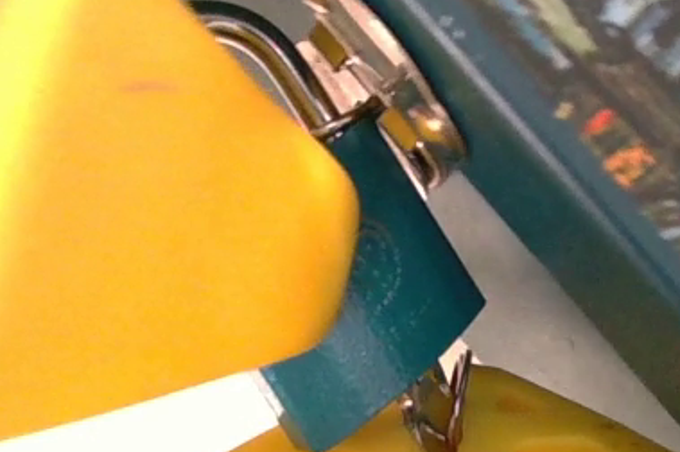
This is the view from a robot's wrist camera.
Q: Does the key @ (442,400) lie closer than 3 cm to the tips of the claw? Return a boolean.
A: true
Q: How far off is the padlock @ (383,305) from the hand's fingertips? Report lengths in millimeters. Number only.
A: 32
